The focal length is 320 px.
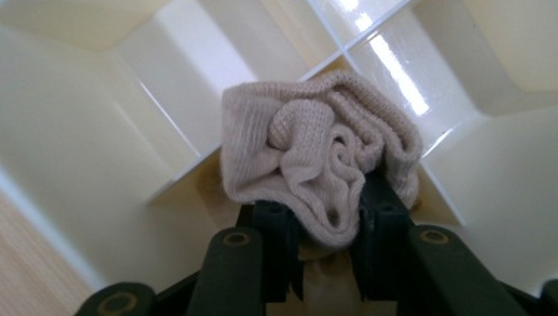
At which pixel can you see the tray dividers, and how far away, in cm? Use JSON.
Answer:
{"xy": [332, 55], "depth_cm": 12.4}

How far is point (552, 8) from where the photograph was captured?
9.8cm

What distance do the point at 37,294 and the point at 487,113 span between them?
0.202 meters

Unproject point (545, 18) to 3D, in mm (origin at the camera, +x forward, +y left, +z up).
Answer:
(102, -87, 45)

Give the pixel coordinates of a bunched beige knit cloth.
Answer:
[310,150]

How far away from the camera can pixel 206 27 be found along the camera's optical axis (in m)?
0.125

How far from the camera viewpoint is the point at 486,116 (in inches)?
4.99

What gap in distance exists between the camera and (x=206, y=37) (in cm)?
12.6

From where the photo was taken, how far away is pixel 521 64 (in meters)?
0.118

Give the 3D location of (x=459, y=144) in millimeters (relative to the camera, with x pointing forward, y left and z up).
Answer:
(128, -74, 5)

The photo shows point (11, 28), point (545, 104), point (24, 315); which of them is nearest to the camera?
point (11, 28)

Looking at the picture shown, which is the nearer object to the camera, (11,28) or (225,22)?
(11,28)

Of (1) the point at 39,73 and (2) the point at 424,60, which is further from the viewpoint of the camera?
(2) the point at 424,60

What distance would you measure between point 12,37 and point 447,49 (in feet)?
0.462

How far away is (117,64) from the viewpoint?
126 millimetres

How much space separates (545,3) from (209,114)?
0.120 metres

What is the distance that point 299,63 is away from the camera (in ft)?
0.416

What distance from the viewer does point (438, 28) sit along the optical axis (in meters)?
0.124

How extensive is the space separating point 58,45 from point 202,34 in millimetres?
47
